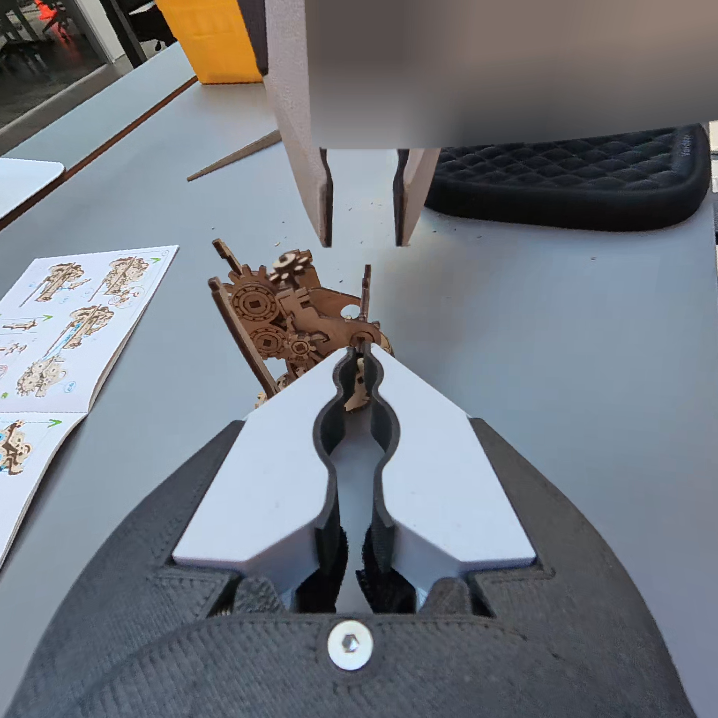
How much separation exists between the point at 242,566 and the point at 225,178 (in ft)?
1.263

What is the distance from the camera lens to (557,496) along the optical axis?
7.3 cm

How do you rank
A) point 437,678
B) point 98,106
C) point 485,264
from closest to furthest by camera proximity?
point 437,678 → point 485,264 → point 98,106

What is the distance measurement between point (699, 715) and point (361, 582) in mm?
111

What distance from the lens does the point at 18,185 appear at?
43.6 cm

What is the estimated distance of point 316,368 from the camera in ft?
0.384

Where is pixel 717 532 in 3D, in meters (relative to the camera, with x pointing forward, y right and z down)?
(0.134, 0.132, 0.065)

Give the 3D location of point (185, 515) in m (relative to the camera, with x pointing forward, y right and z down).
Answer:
(0.070, -0.033, 0.030)

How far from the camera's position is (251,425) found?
9.4 centimetres

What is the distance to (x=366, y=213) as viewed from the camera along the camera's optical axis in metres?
0.296

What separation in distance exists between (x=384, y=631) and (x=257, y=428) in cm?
5.5

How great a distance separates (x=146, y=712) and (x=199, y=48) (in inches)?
25.35

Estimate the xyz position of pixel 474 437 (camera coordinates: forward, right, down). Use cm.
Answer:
(8.9, 2.7, 1.9)

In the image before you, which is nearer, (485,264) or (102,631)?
(102,631)

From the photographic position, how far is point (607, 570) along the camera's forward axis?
0.197 ft

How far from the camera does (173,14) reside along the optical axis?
18.73 inches

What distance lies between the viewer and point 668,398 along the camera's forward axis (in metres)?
0.168

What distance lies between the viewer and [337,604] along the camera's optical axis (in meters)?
0.141

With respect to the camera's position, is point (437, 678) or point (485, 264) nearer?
point (437, 678)

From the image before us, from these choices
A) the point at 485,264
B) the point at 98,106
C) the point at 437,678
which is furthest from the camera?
the point at 98,106

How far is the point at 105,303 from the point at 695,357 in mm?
365

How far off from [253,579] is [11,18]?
244.16 inches
